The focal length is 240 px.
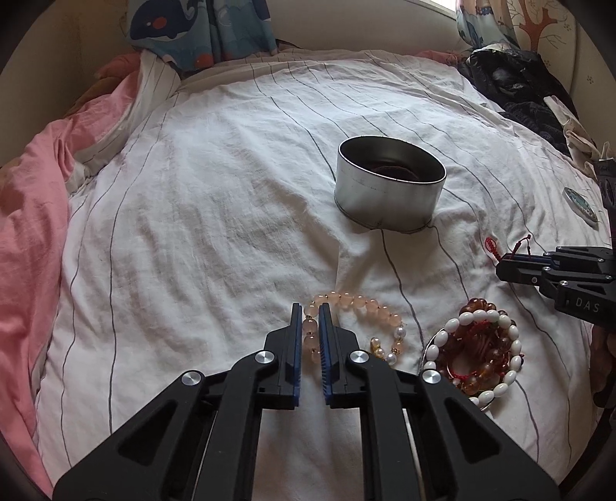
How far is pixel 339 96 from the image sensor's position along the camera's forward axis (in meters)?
0.43

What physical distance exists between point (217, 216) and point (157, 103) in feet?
1.75

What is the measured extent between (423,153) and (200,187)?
0.710 feet

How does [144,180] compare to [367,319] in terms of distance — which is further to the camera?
[144,180]

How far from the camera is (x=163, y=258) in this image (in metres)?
0.16

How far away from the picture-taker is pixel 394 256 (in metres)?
0.17

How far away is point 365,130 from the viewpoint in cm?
30.4

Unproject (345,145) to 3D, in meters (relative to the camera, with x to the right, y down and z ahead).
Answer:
(0.036, -0.097, 0.200)

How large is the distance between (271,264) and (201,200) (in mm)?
93

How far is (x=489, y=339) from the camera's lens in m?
0.10

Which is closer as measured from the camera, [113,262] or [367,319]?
[367,319]

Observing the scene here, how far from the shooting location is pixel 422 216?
17.6 cm

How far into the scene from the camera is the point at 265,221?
17.4 centimetres

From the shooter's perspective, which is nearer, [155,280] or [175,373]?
[175,373]

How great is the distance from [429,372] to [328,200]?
162 millimetres

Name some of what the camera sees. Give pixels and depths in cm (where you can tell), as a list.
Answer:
- bed [216,215]: 18.0 cm
- pink bracelet [357,328]
- open tin [389,185]: 15.5 cm

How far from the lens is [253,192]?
19.2 centimetres

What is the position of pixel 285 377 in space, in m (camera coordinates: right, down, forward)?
(-0.007, 0.042, 0.071)
